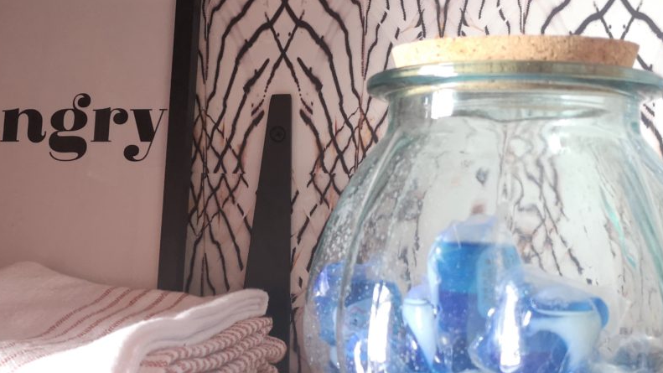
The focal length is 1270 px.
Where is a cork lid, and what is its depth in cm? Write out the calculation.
Pixel: (516, 50)
Edges: (393, 50), (639, 48)
Span in pixels = √((639 − 393)² + (50 − 48)²) = 246 px
Actual span ≈ 10.1 cm
Depth = focal length × actual span / span in pixels = 1270 × 10.1 / 246 = 52.1 cm
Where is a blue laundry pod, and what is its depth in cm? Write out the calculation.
Pixel: (538, 328)
Edges: (473, 361), (601, 298)
Span in pixels = √((601 − 473)² + (361 − 298)²) = 143 px
Actual span ≈ 5.5 cm
Depth = focal length × actual span / span in pixels = 1270 × 5.5 / 143 = 48.8 cm
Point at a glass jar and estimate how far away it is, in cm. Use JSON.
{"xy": [526, 278], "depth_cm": 49.8}
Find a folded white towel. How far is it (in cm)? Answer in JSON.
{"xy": [40, 360], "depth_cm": 55.2}
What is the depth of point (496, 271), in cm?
49.9
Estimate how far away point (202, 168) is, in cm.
76.2
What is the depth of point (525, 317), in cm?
48.8
